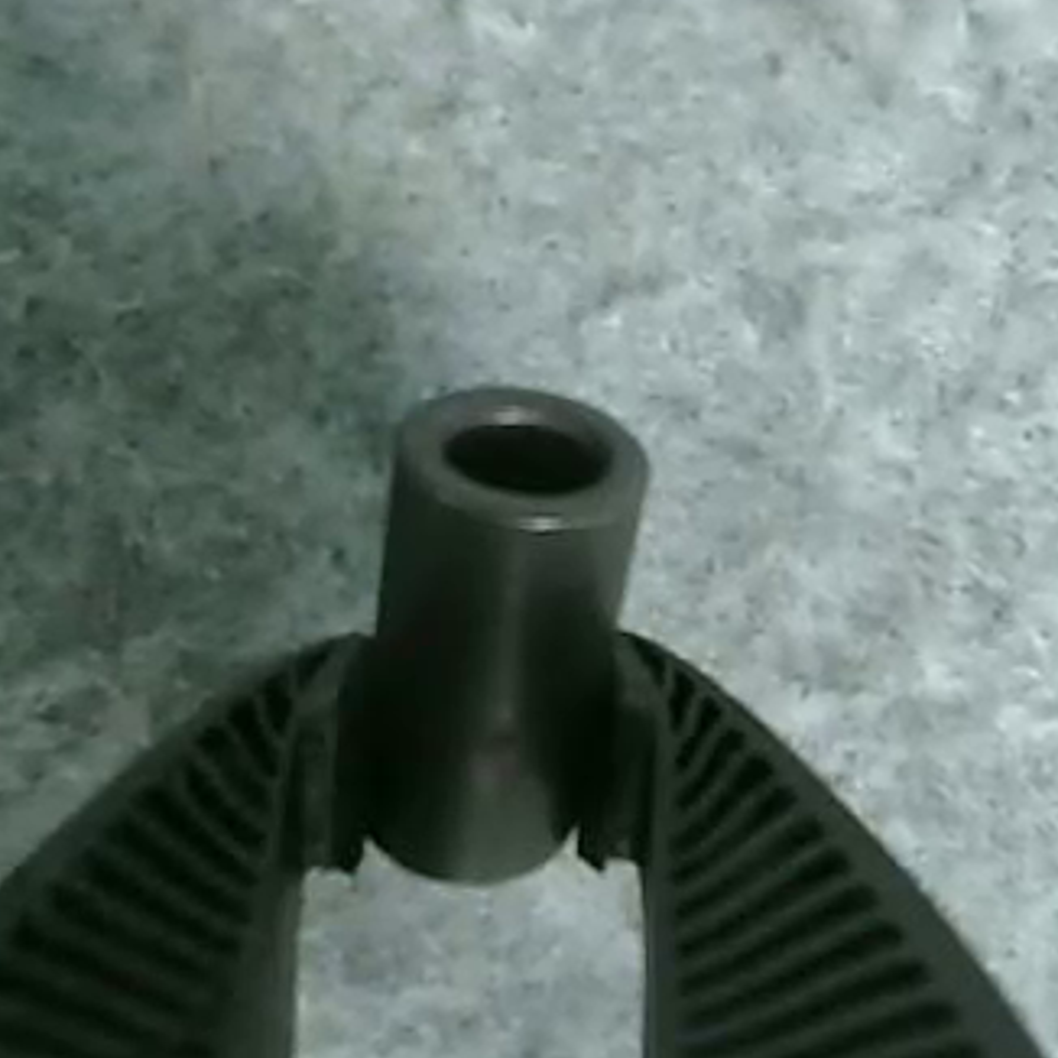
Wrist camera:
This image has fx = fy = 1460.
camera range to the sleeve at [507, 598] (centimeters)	10.7
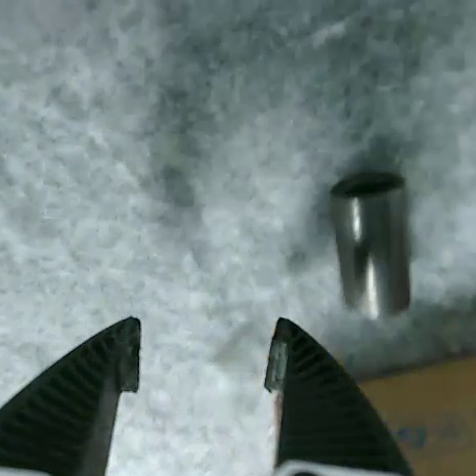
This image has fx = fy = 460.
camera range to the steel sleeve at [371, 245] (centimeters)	12.0
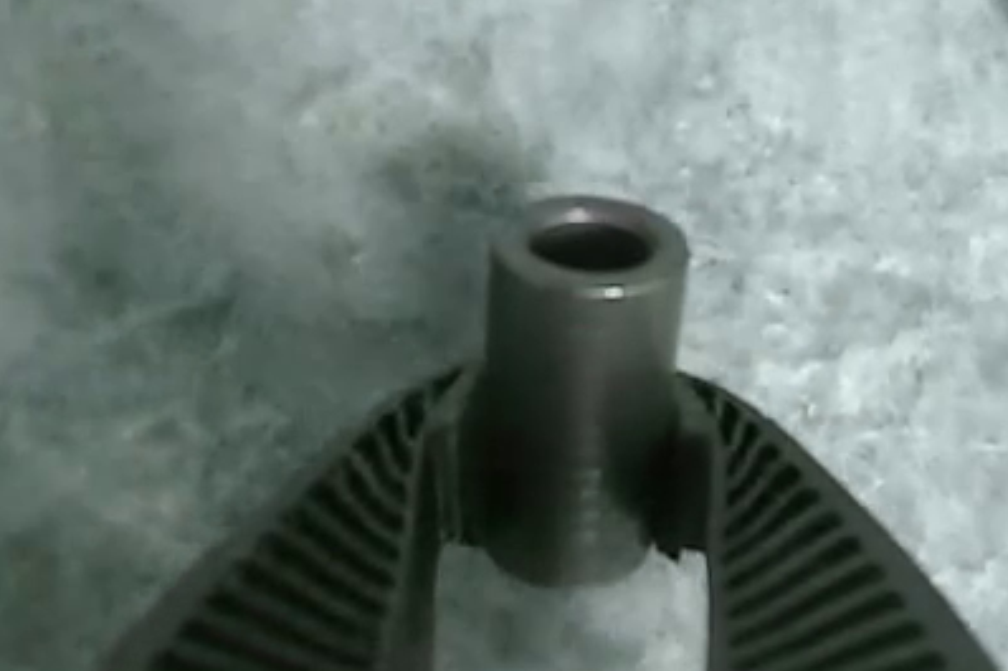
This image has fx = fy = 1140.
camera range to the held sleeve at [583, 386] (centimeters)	9.8
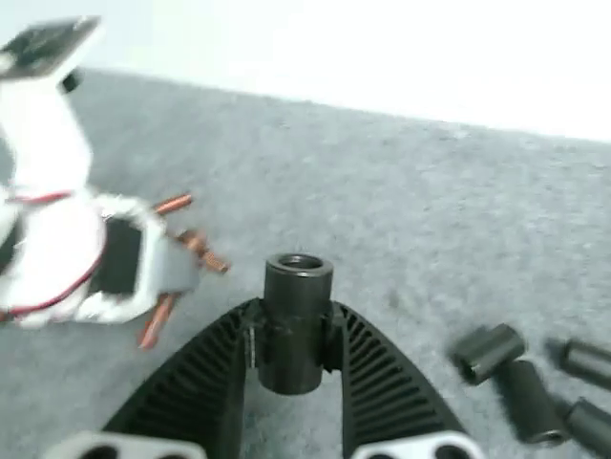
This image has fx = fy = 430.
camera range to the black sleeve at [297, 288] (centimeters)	11.1
